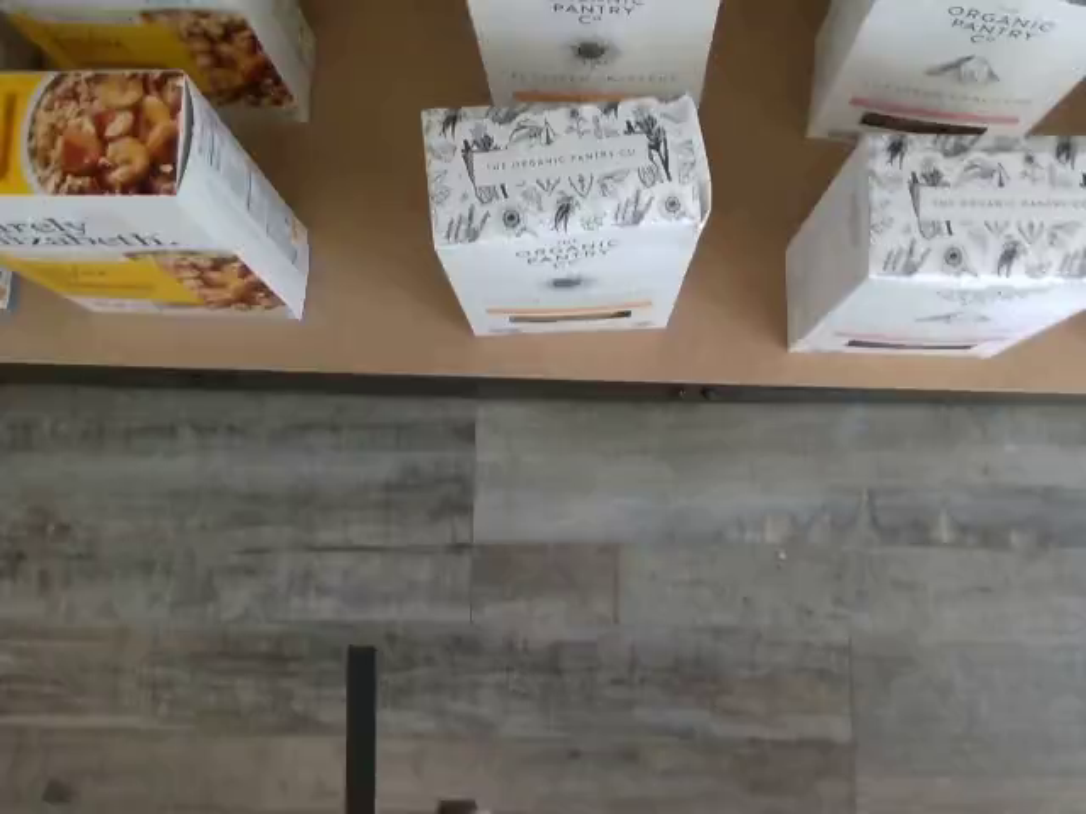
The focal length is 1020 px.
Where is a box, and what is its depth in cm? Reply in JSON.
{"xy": [570, 207], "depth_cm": 44.8}
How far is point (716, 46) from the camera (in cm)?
65.6
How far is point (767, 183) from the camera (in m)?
0.639
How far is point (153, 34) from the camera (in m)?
0.541
